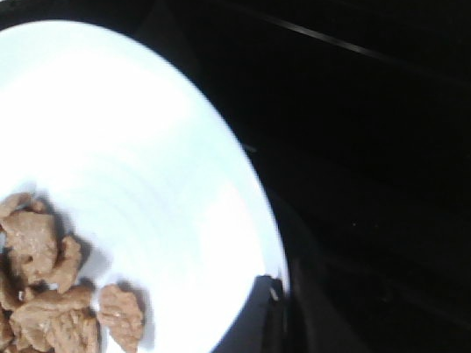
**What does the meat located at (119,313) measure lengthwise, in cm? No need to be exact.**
About 2 centimetres.

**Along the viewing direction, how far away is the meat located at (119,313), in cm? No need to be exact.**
About 15 centimetres.

